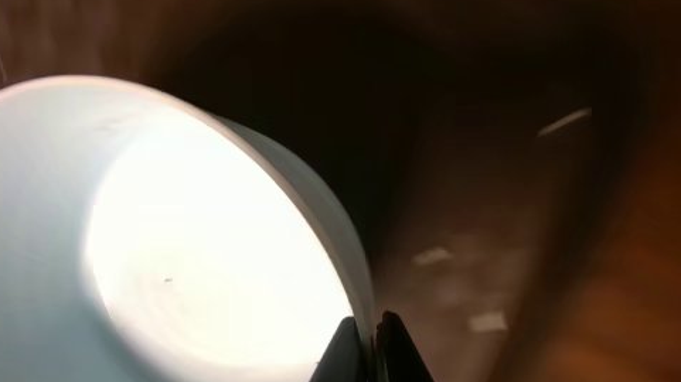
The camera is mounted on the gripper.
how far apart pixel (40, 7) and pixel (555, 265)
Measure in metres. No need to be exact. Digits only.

0.20

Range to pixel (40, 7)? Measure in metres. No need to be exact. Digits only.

0.16

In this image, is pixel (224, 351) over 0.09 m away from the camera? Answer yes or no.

Yes.

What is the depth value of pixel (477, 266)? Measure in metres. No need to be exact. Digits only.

0.16

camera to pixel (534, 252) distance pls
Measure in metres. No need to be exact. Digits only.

0.15

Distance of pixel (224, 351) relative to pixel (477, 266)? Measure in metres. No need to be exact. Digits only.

0.09

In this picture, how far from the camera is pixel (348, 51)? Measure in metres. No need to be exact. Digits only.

0.15

